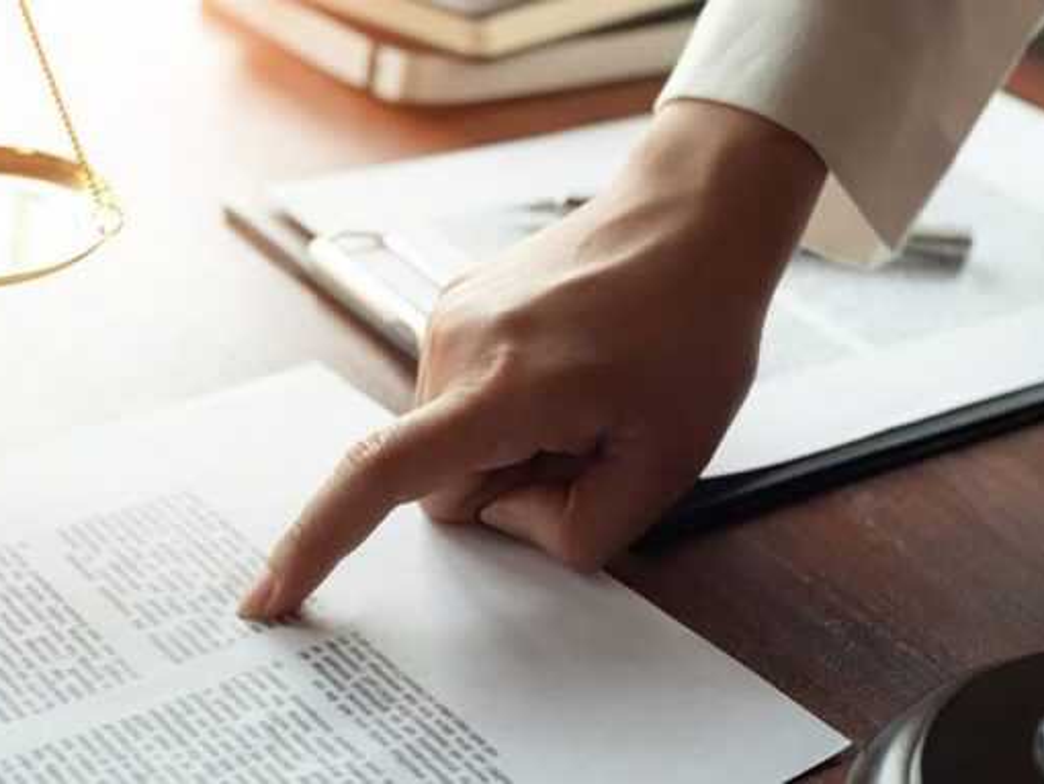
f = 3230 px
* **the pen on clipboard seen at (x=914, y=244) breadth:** 1.0cm
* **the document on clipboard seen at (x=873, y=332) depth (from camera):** 88.5cm
